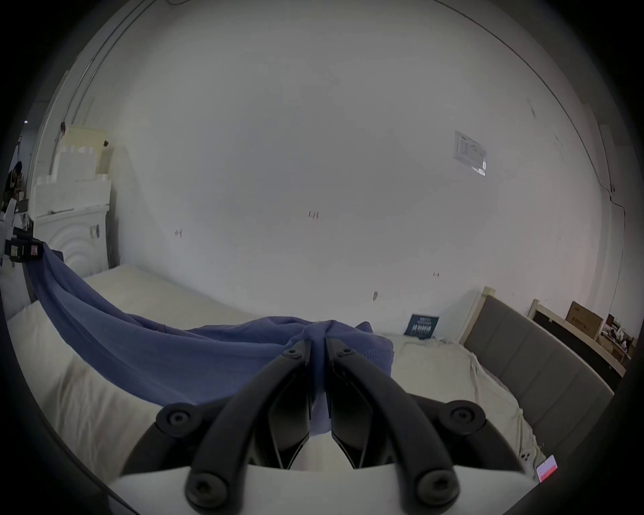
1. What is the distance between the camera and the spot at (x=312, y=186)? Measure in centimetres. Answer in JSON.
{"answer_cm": 70}
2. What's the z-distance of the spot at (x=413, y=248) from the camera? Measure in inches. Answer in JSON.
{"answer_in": 30}
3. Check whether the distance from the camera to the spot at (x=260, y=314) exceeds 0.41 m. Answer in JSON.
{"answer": true}
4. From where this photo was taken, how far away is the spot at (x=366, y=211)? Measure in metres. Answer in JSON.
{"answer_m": 0.73}
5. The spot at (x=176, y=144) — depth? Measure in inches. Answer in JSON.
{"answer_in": 25}
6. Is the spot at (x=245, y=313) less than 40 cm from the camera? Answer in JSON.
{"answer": false}
